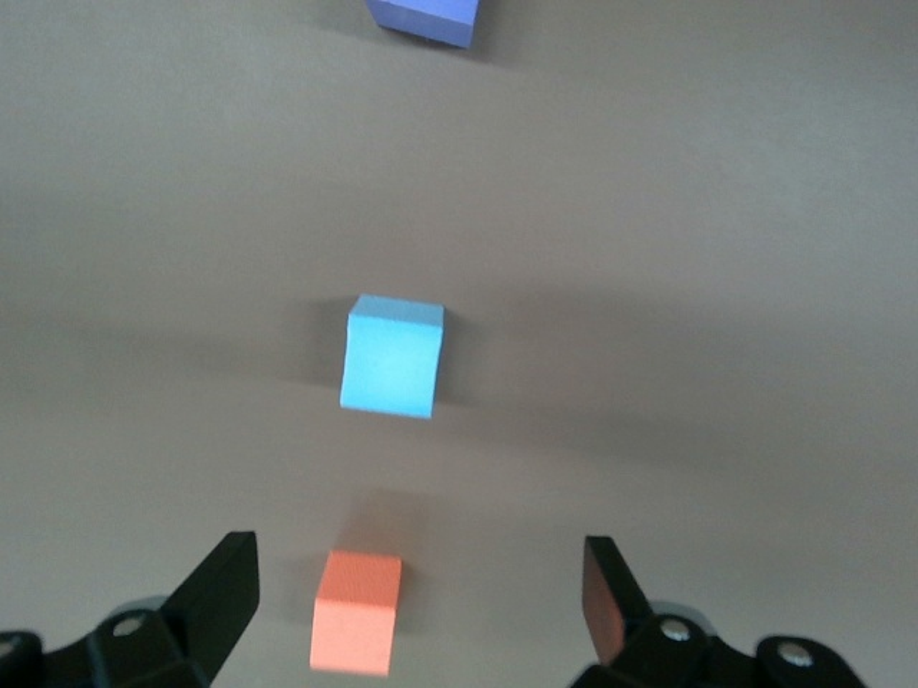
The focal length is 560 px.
Relative to the gripper, is the small light sky-blue matte cube at <393, 333> on the left? Reply YES or NO. YES
How far is the orange block at <359, 588> from my fingertips, in centimeters? Digits only. 30.3
What forward distance along the gripper's axis separates the fingertips from the small light sky-blue matte cube at <393, 333>, in centimeters? Digits only. 18.7
